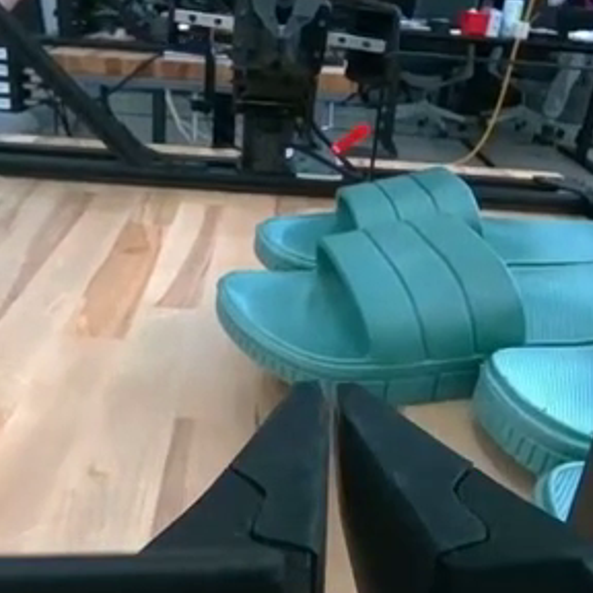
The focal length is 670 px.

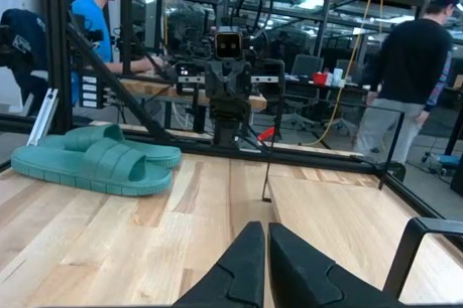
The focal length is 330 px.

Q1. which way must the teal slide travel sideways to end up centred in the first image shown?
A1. Left

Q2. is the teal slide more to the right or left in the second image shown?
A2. Left

